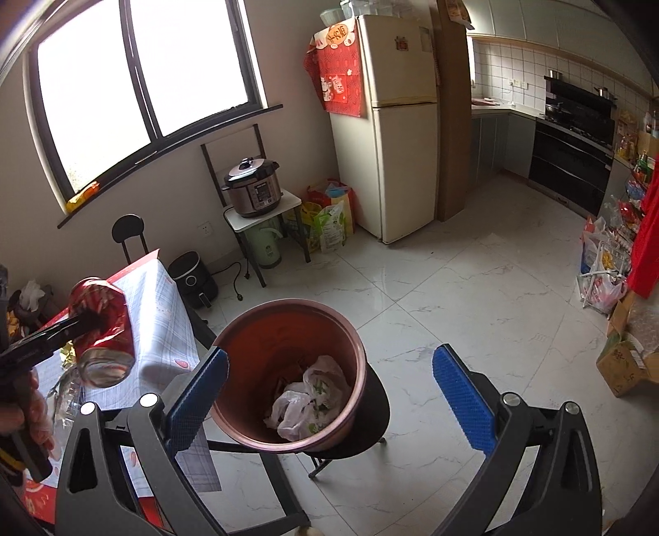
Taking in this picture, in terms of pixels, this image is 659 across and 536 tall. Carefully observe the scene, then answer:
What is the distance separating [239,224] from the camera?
48.81 inches

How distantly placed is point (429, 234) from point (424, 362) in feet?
3.065

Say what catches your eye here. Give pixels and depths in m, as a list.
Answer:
- pressure cooker [253, 188]: 1.130 m
- copper-coloured bin [247, 351]: 0.439 m
- fridge [396, 124]: 1.084 m
- air fryer [194, 285]: 1.337 m
- black stool [373, 417]: 0.484 m

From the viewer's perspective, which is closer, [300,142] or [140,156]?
[140,156]

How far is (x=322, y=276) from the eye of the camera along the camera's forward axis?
148.2 cm

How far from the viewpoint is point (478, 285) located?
1.234 metres

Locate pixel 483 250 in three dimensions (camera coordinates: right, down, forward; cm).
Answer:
(100.6, -15.2, 141.8)

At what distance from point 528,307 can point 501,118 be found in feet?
6.454

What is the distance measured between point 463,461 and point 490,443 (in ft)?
3.229

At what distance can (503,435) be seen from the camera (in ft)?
0.156

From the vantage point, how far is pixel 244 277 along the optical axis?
5.181 feet

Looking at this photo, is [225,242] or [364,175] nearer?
[364,175]

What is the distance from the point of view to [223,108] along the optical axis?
1.260 m

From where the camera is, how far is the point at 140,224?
2.974ft

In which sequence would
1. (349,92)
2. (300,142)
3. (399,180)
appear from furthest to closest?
(300,142) > (399,180) > (349,92)

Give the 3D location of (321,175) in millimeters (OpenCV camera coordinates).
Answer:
(-46, -707, 1714)

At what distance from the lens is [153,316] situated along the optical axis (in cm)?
39.9

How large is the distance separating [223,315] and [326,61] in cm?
157.9
